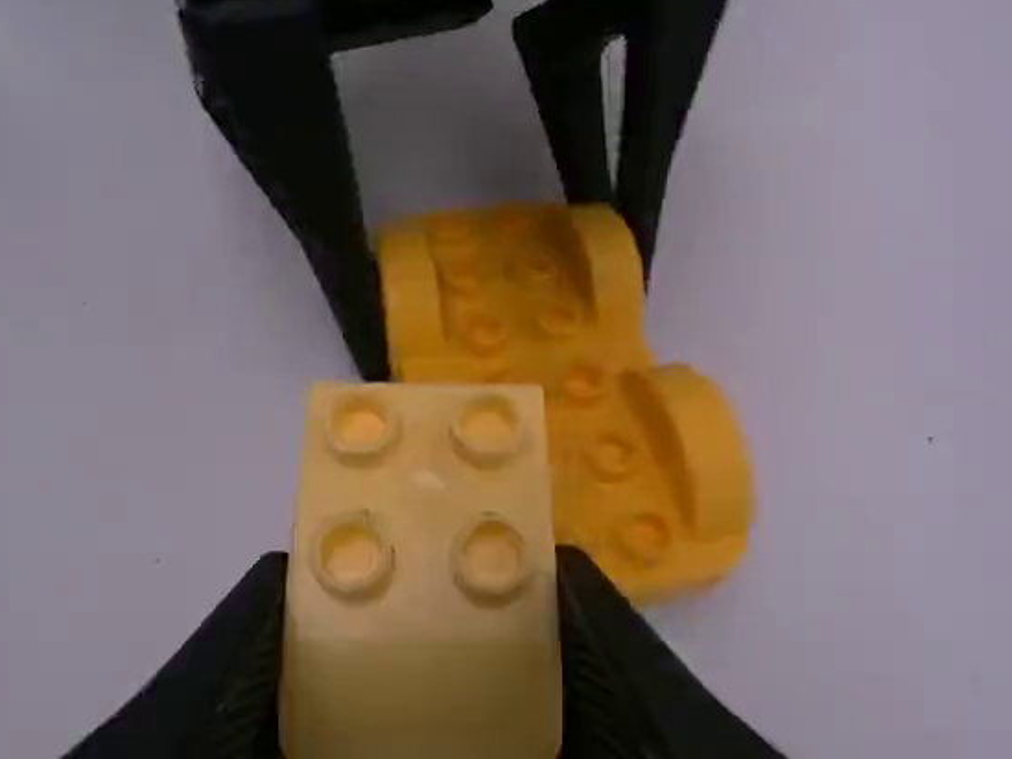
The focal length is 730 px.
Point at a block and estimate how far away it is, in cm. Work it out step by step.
Position in the image: (522, 293)
Opposite edges: (459, 212), (678, 592)
Span in pixels = sqrt((678 - 459)^2 + (592 - 212)^2) = 439 px
Physical span ≈ 9.2 cm
Distance = focal length * physical span / span in pixels = 730 * 9.2 / 439 = 15.3 cm
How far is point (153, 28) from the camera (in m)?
0.233
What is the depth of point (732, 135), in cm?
20.6
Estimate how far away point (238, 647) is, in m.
0.067
